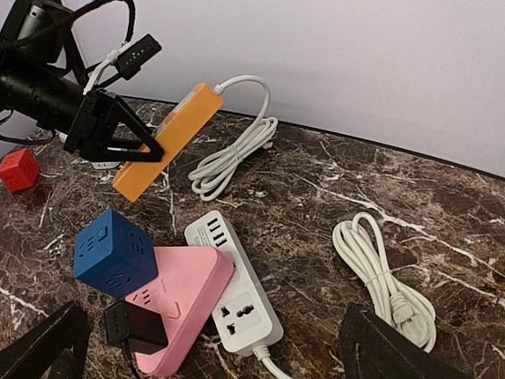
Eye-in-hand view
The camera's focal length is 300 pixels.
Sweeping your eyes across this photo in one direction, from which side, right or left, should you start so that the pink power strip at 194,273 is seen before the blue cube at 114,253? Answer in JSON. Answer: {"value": "right"}
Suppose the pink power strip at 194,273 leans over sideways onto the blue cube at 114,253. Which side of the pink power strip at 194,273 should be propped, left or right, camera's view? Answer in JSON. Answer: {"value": "left"}
